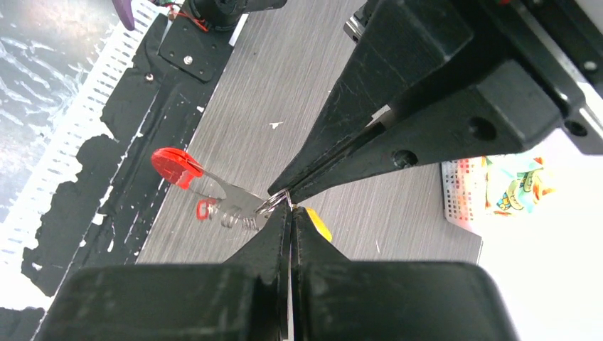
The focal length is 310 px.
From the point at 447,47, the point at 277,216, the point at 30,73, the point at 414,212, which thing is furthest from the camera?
the point at 414,212

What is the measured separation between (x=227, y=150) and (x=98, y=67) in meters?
0.176

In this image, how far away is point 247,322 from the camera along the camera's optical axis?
0.040 meters

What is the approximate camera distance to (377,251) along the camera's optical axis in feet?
1.859

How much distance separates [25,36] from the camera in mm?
313

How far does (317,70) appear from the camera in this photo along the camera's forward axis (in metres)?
0.503

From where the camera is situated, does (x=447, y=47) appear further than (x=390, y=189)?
No

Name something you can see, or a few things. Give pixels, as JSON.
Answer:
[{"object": "yellow key", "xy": [319, 222]}, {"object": "keyring", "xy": [273, 202]}]

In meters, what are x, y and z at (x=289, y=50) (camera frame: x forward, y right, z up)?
(0.476, -0.013, 0.192)

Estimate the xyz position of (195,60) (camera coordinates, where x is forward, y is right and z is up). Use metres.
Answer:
(0.395, -0.132, 0.148)

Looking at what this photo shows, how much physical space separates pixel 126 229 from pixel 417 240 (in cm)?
51.9

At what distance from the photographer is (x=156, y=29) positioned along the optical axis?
1.227 ft

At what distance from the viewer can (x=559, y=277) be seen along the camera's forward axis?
0.624 metres

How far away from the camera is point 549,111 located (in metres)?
0.072

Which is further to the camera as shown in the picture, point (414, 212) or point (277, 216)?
point (414, 212)

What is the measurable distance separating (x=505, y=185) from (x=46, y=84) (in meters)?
0.814

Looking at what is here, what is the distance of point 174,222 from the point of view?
38.6 cm

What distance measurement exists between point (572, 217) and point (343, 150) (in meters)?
0.777
